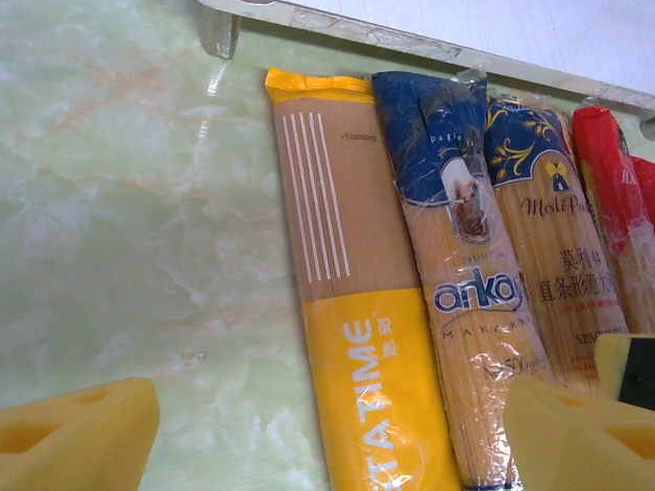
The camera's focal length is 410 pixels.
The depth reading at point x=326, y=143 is 260 millimetres.
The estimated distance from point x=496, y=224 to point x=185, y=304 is 193 millimetres.
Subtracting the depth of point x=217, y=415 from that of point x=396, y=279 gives 35 millimetres.
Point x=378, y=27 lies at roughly 249 millimetres from the camera.
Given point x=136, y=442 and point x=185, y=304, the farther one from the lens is point x=185, y=304.
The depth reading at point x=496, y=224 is 256 millimetres.
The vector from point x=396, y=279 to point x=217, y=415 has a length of 127 millimetres.
